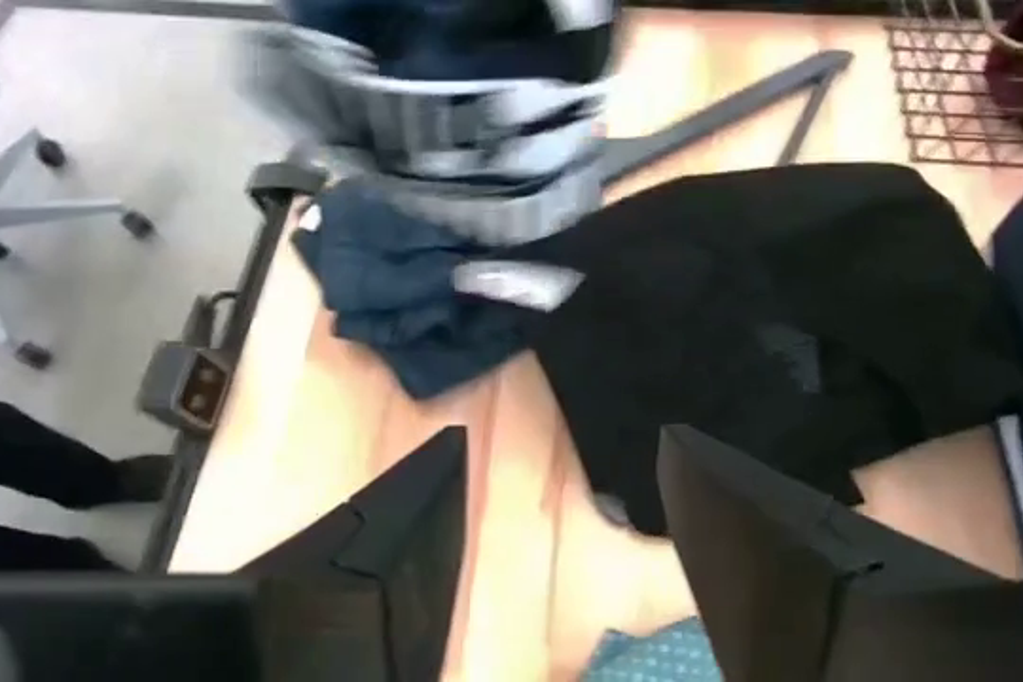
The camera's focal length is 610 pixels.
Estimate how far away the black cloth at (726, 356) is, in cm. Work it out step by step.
True size ≈ 26.6 cm
Edge pixels: (569, 423), (974, 251)
Size in the image = √((974 − 569)² + (423 − 251)²) = 440 px
Depth = focal length × true size ÷ size in the image = 610 × 26.6 ÷ 440 = 36.9 cm
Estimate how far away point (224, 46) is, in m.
1.846
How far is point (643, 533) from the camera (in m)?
0.359
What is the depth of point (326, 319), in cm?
44.2
